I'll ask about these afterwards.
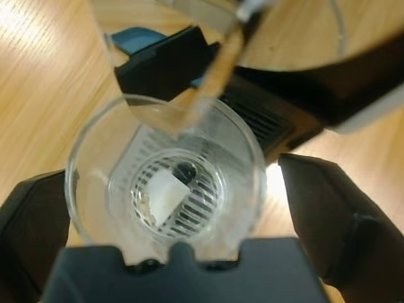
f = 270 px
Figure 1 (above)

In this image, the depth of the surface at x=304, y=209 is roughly 10.0 cm.
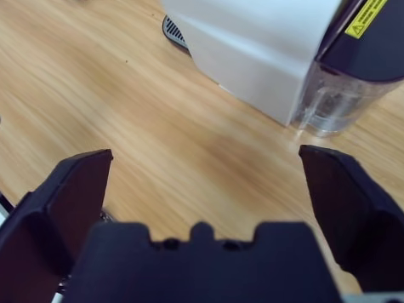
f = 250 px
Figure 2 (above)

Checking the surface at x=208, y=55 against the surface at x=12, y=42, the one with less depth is the surface at x=208, y=55.
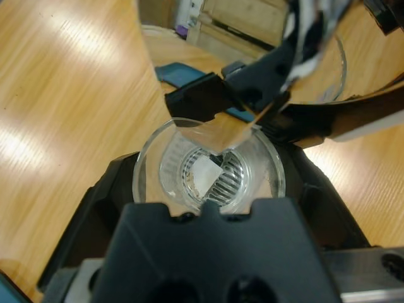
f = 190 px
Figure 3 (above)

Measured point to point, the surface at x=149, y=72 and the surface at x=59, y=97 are 10.7 cm apart.
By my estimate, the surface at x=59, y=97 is 21.2 cm from the camera.
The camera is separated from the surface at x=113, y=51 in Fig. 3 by 21.5 cm.
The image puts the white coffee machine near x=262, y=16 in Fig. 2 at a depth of 21.0 cm.
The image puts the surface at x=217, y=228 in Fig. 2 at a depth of 36.0 cm.
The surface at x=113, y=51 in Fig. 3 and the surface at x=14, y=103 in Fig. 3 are 13.1 cm apart.
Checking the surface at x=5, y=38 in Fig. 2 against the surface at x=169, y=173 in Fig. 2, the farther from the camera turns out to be the surface at x=5, y=38 in Fig. 2.
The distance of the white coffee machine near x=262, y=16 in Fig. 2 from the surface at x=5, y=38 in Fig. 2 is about 58.7 cm.
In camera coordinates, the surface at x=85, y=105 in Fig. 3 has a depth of 21.0 cm.
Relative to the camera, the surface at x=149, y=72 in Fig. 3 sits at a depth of 21.0 cm.
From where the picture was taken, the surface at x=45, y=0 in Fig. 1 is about 23.4 cm away.
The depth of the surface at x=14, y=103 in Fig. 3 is 21.3 cm.
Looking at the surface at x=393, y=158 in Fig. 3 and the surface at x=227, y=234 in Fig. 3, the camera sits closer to the surface at x=227, y=234 in Fig. 3.
